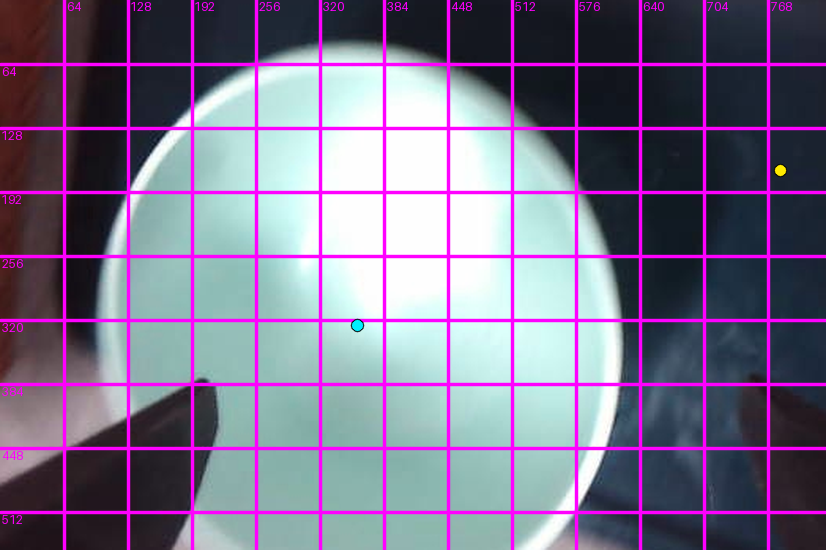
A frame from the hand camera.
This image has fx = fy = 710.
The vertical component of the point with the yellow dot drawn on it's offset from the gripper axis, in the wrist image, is 0.021 metres up.
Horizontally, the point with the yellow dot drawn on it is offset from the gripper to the right.
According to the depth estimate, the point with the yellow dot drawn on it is 0.179 metres from the camera.
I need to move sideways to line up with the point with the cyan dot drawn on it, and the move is 0.037 metres left.
